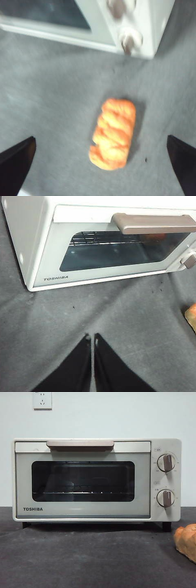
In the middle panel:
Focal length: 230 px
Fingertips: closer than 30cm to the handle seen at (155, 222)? Yep.
